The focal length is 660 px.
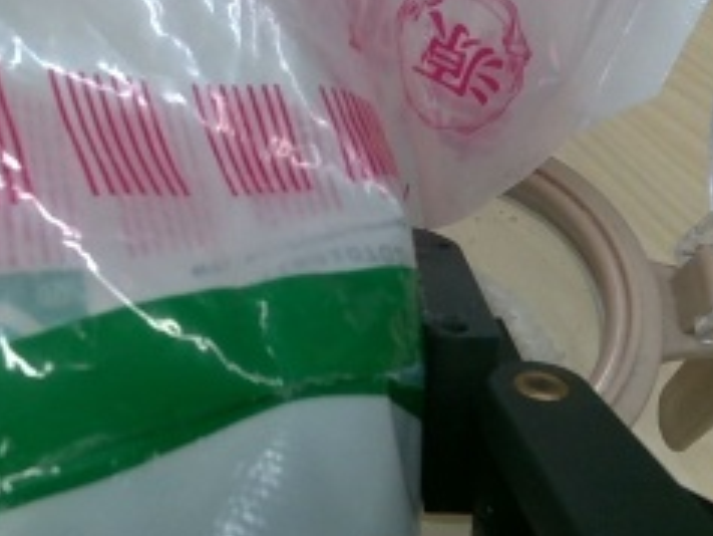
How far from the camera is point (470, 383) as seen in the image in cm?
7.8

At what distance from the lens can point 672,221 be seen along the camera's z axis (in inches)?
9.69

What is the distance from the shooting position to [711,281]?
117 mm

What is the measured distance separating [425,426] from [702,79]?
0.271 m

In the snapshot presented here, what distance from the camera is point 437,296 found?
0.285 ft

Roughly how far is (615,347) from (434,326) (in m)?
0.055

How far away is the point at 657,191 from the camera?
25.3 centimetres

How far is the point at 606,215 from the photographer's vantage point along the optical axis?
0.131 m

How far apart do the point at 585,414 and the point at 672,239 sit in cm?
19.8

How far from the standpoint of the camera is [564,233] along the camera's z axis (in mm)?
125

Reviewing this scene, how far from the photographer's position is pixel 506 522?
72 millimetres

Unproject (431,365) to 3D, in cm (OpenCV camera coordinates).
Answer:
(0.9, 1.1, 7.7)

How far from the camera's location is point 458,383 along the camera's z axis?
0.077m

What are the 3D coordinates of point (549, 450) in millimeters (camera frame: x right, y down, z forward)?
(18, 17, 63)

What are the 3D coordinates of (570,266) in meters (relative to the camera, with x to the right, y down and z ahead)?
(0.040, 0.000, 0.124)
